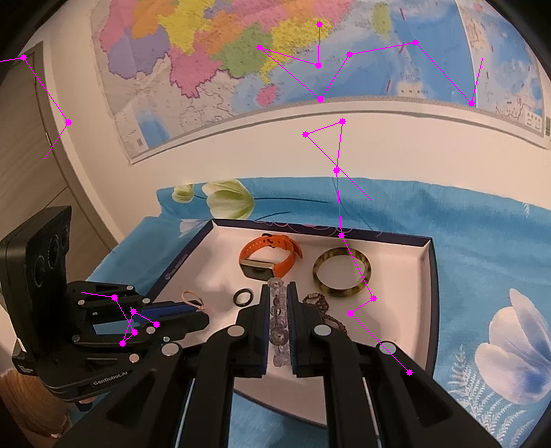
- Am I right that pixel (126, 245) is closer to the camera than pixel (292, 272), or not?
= No.
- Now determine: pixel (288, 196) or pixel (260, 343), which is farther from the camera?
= pixel (288, 196)
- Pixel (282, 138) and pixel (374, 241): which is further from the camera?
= pixel (282, 138)
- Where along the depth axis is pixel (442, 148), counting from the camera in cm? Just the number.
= 18.3
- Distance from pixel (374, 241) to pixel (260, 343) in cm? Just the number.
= 18.1
